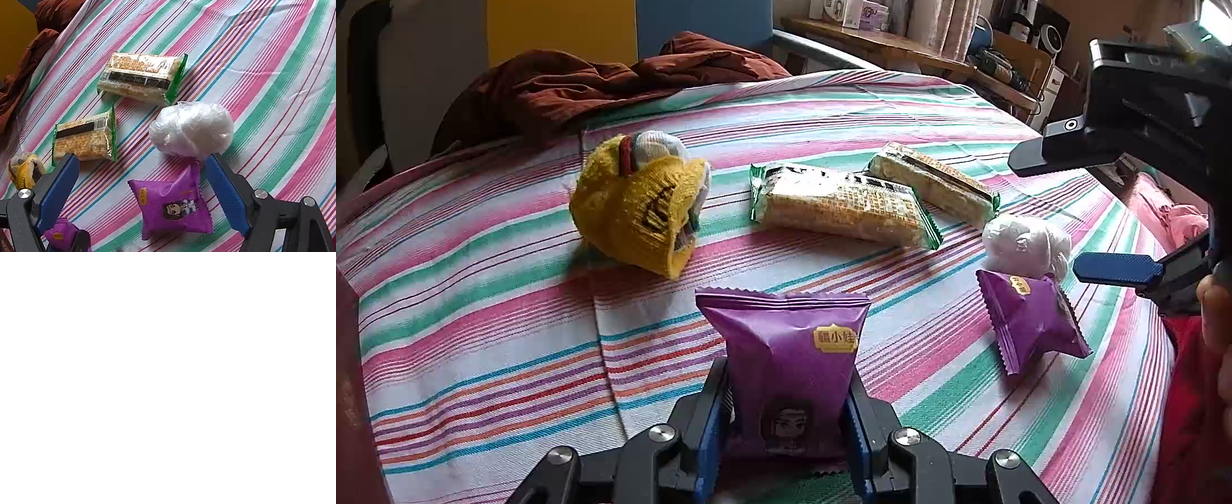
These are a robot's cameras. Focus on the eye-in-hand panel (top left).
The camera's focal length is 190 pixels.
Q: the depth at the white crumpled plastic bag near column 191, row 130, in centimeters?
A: 13.1
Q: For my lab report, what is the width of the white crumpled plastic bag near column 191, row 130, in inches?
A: 1.7
